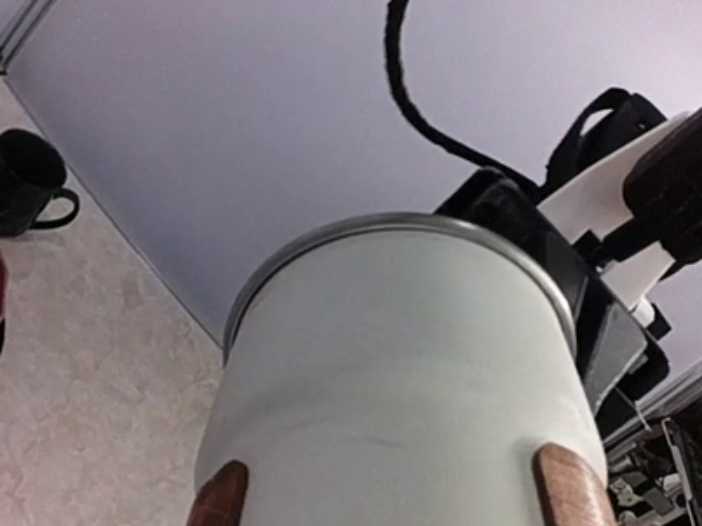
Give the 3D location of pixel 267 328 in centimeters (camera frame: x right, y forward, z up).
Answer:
(-1.4, 10.0, -1.1)

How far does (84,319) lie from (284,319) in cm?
60.3

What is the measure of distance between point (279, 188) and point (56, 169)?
297 mm

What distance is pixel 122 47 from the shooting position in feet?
2.605

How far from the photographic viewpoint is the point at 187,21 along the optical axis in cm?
76.8

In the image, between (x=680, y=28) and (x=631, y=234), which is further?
(x=680, y=28)

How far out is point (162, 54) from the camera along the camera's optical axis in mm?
786

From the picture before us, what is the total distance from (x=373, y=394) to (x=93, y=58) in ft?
2.879

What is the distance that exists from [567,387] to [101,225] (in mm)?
757

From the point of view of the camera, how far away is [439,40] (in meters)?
0.719

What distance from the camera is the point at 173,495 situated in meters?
0.567

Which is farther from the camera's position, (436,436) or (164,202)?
(164,202)

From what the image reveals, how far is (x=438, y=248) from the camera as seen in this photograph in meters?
0.105

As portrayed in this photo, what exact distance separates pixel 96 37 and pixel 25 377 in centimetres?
51.6

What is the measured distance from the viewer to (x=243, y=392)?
9.1 cm

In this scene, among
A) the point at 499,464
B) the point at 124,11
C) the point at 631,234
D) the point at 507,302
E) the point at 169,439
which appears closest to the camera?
the point at 499,464

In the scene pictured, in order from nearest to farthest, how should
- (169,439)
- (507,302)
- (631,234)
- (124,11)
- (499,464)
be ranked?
(499,464) < (507,302) < (631,234) < (169,439) < (124,11)

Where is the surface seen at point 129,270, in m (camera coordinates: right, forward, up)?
(-0.280, 0.747, -0.010)

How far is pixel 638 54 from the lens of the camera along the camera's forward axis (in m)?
0.674

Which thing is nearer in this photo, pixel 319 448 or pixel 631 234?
pixel 319 448

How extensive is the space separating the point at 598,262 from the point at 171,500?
50.7cm

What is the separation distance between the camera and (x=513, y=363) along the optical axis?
0.086 meters

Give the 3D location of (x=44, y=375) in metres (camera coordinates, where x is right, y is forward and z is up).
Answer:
(-0.295, 0.536, -0.106)
